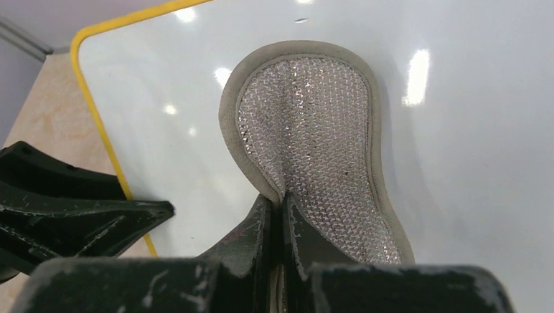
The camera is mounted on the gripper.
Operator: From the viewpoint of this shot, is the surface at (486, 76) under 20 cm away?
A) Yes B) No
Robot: A
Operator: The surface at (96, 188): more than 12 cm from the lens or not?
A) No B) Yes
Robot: B
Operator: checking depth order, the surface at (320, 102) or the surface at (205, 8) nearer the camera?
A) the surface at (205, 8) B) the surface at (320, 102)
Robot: B
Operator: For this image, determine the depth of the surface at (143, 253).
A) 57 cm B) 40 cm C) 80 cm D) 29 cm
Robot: B
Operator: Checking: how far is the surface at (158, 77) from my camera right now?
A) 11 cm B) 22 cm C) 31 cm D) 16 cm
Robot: B
